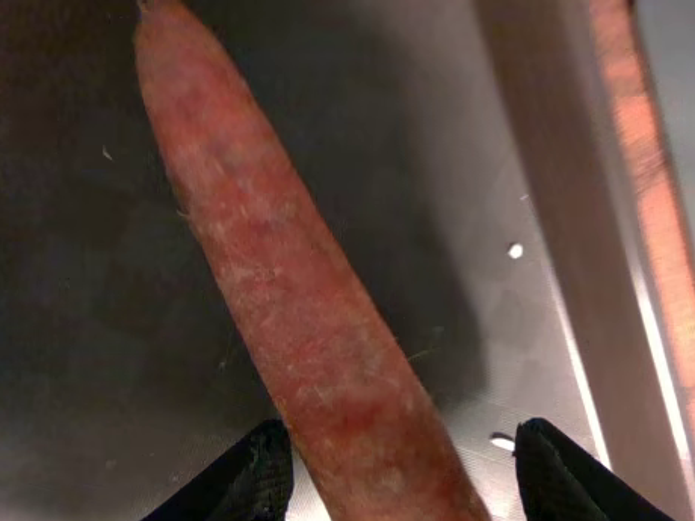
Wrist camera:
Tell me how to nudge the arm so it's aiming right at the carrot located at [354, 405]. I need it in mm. 6 millimetres left; 20 millimetres up
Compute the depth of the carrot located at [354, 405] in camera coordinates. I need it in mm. 77 millimetres
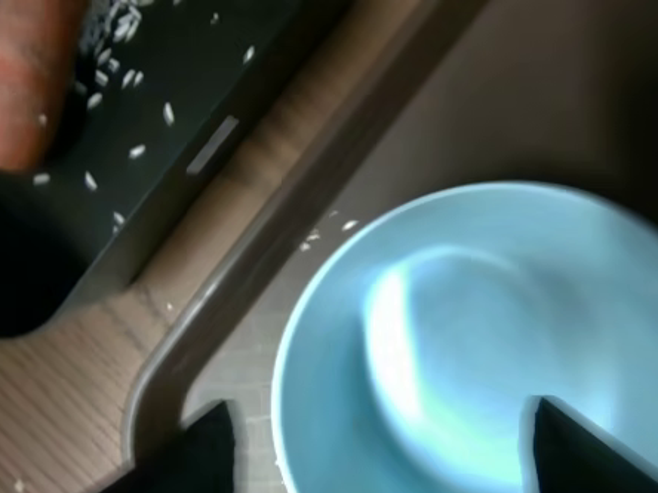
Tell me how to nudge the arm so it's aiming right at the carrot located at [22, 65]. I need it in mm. 117 millimetres left; 66 millimetres up
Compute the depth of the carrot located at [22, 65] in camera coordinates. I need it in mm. 159 millimetres
